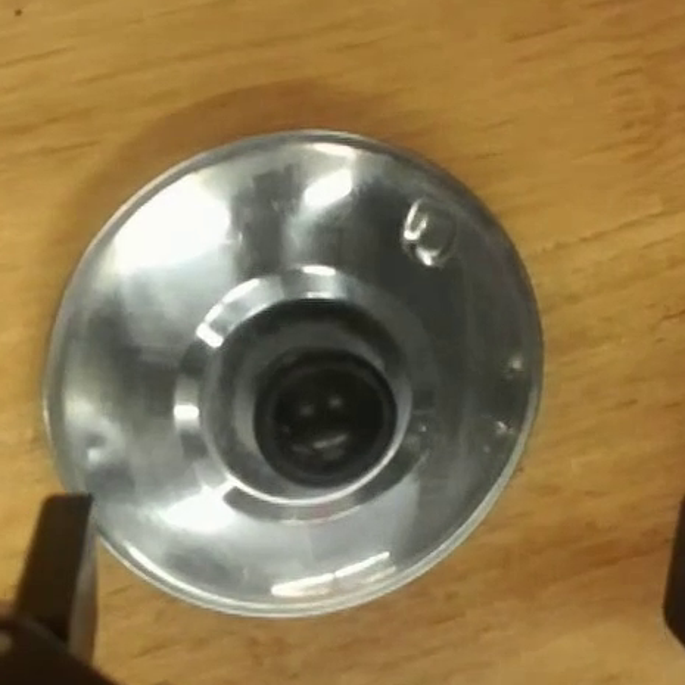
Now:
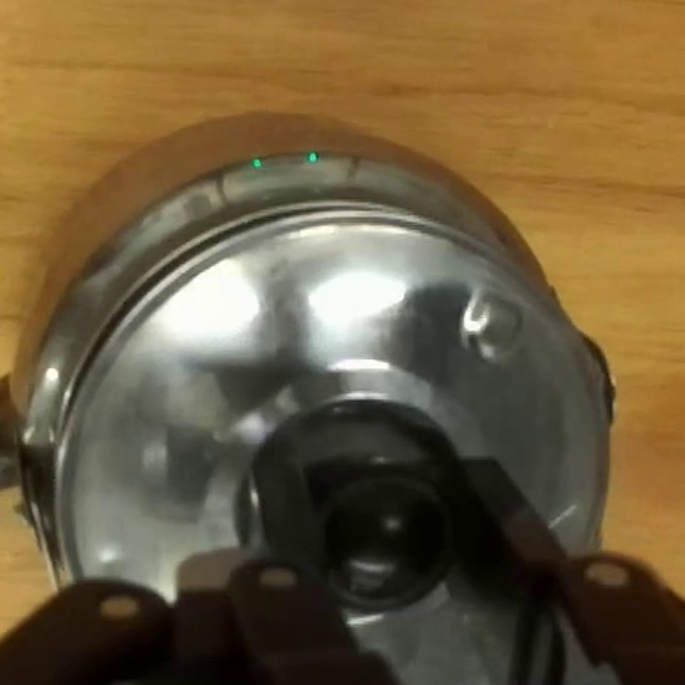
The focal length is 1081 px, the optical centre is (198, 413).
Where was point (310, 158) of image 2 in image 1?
out of view
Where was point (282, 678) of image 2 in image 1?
on the gripper
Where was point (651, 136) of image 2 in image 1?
out of view
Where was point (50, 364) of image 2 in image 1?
moved
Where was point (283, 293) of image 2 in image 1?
out of view
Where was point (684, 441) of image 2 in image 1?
out of view
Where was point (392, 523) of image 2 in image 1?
moved
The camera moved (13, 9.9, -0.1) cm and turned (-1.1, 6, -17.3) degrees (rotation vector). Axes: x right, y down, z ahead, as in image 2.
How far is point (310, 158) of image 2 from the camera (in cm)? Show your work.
Match in image 1: out of view, so can't triangulate
Estimated depth ≈ 17.8 cm
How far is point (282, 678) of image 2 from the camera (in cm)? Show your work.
Match in image 1: it moves with the camera, so can't triangulate
Estimated depth ≈ 10.0 cm
